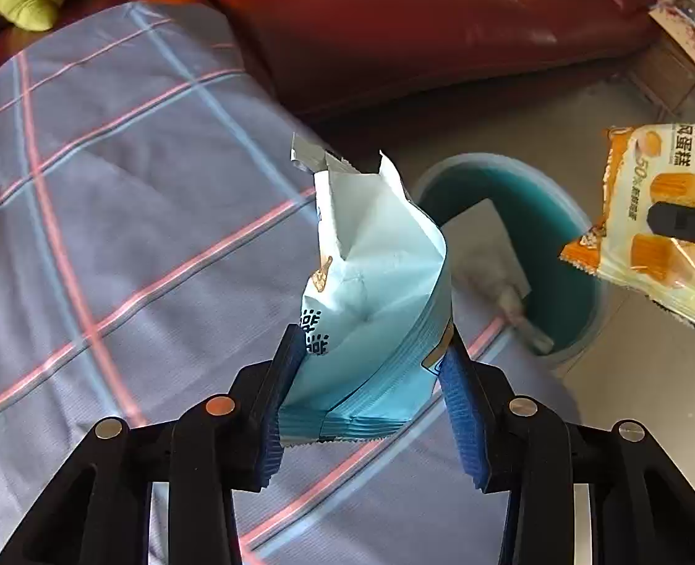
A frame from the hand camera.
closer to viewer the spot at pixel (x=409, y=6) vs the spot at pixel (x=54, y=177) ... spot at pixel (x=54, y=177)
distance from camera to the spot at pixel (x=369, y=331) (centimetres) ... 10.4
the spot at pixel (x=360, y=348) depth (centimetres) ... 10.3
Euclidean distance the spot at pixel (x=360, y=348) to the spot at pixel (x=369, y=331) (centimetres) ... 0.5
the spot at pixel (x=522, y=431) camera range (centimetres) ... 6.9
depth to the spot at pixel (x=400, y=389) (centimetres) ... 10.9
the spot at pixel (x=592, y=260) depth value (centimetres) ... 18.8
